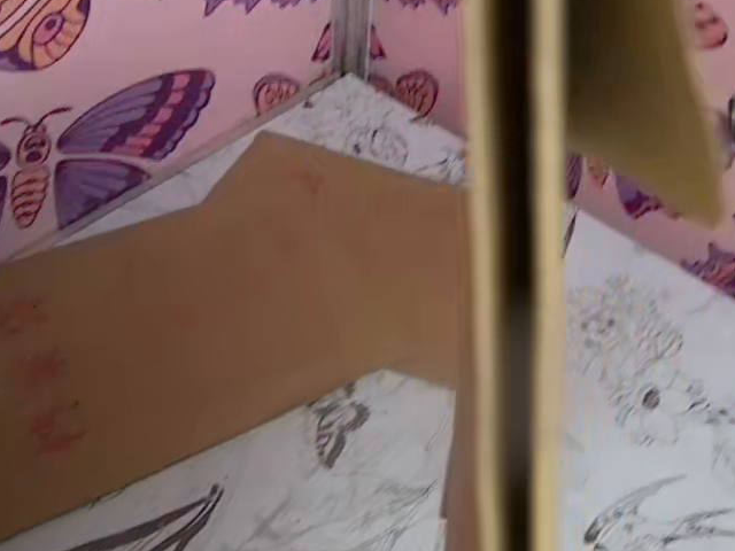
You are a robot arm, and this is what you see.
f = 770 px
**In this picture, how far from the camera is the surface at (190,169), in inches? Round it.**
The surface at (190,169) sits about 33 in away.

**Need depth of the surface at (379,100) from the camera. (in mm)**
I'd estimate 934 mm.

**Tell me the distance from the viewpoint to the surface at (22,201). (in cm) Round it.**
It's roughly 75 cm from the lens.

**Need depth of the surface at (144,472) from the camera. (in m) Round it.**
The surface at (144,472) sits about 0.62 m away.

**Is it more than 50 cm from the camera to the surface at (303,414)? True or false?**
true

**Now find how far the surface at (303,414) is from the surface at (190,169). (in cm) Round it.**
Approximately 30 cm.

